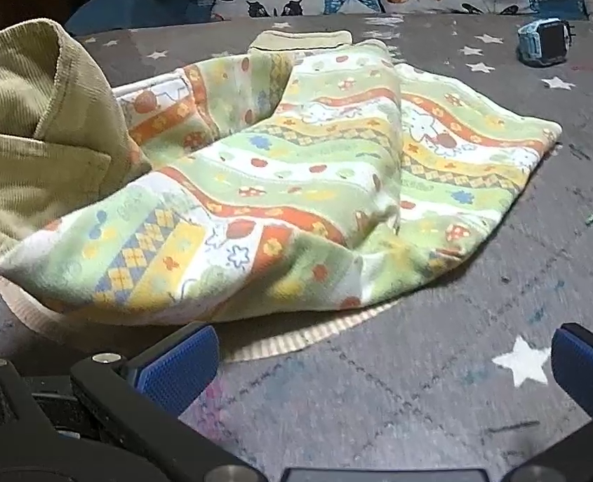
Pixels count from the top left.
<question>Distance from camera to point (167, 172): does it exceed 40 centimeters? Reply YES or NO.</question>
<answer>NO.</answer>
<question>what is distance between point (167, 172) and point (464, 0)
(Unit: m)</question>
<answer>Approximately 1.756 meters.</answer>
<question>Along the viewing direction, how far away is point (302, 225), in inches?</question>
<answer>Approximately 8.3 inches.</answer>
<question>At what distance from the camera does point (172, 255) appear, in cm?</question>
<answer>Approximately 19.5 centimeters.</answer>
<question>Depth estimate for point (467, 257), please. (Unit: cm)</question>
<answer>Approximately 24.3 centimeters.</answer>
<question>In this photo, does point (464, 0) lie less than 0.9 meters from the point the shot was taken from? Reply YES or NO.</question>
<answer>NO.</answer>
